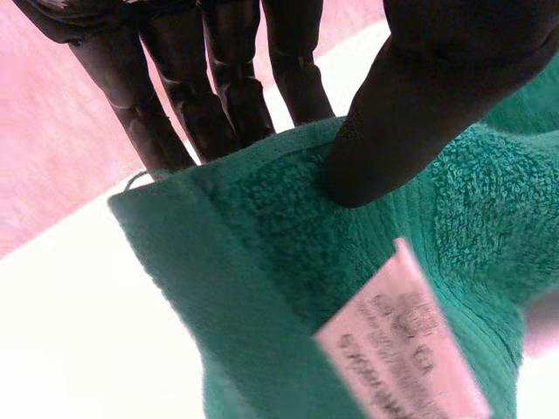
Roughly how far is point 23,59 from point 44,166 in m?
0.17

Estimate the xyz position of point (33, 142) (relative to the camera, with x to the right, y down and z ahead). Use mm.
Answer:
(-425, -120, 585)

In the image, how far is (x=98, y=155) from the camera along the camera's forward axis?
0.64 metres

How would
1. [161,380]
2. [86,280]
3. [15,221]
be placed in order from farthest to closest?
[15,221]
[86,280]
[161,380]

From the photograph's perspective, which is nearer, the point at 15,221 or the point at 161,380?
the point at 161,380

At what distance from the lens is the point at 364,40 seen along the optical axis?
83.0 cm

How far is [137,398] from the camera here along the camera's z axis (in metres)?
0.35

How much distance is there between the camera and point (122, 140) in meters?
0.66

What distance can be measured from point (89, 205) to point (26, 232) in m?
0.12

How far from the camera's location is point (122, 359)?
1.259 ft

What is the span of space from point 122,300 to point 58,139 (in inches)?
13.71

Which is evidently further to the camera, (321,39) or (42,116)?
(321,39)

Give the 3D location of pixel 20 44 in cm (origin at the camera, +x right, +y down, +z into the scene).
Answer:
(-41.2, -26.7, 54.0)

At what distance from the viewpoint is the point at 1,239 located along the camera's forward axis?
0.60m

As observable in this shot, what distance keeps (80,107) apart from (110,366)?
456 millimetres

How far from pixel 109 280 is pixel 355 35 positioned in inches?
31.97

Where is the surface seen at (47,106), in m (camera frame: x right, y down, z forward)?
(-0.398, -0.181, 0.581)

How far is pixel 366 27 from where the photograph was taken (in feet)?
2.93

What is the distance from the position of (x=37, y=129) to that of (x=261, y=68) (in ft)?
1.49

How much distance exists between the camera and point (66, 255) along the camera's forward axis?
53.5cm

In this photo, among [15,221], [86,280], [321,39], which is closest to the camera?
[86,280]

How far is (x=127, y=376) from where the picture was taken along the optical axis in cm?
36.8

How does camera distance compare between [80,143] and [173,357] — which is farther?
[80,143]
